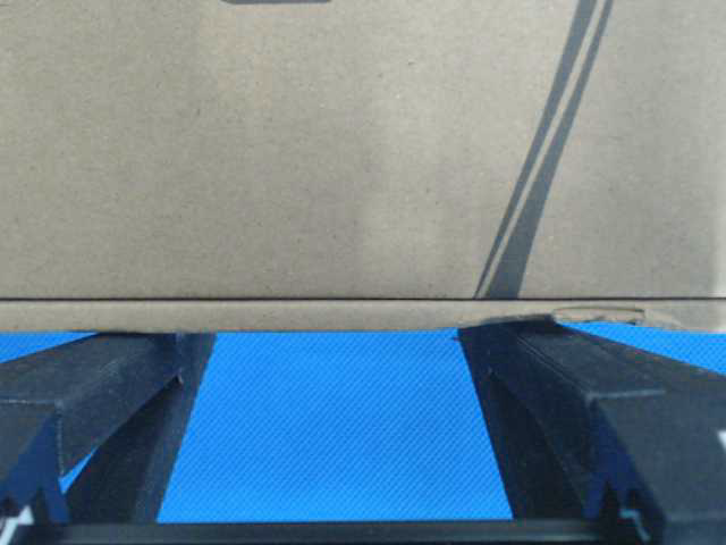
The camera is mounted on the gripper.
How far off is the spot at x=290, y=399 from whoever took this picture? It's 21.9 centimeters away.
At what distance from the camera does the spot at x=239, y=445 appear? 22.0 centimeters.
Range to the spot at x=339, y=455? Roughly 21.7 centimeters from the viewpoint.
Please tell me the depth of the spot at x=388, y=437 as seen from the camera. 21.7 centimeters.
Compute the depth of the spot at x=371, y=424 in camera coordinates. I'd estimate 21.8 centimeters.
Along the viewing direction, how far away is the spot at x=484, y=459? 21.6 centimeters, roughly.
